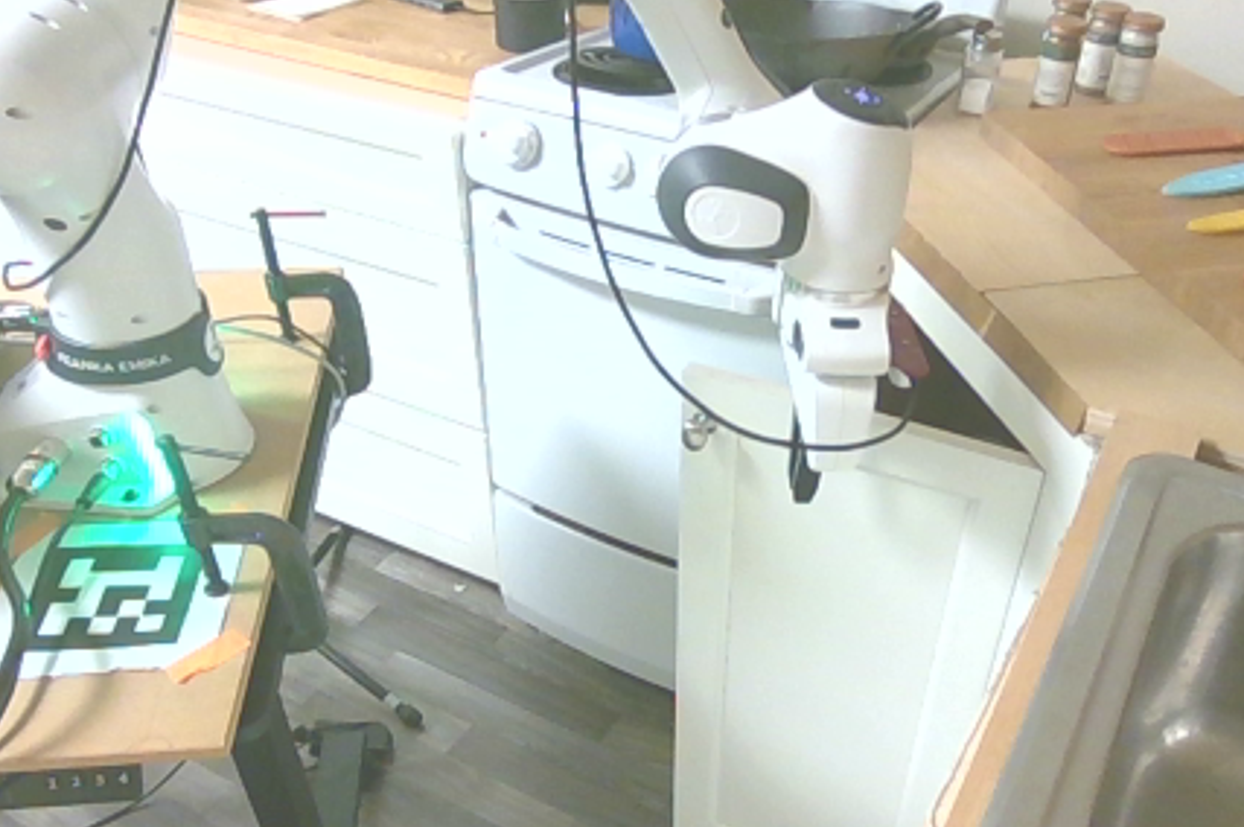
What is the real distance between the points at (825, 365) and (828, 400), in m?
0.027
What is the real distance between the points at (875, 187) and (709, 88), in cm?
16.9
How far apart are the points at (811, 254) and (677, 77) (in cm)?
17.9
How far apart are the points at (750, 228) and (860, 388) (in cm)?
13.9
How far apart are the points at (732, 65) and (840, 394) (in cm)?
26.3
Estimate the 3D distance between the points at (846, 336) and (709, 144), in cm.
16.4
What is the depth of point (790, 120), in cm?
77.5
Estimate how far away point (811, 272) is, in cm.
82.6
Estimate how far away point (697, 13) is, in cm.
82.8
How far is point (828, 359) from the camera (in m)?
0.811
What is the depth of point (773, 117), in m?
0.781
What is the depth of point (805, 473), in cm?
95.9
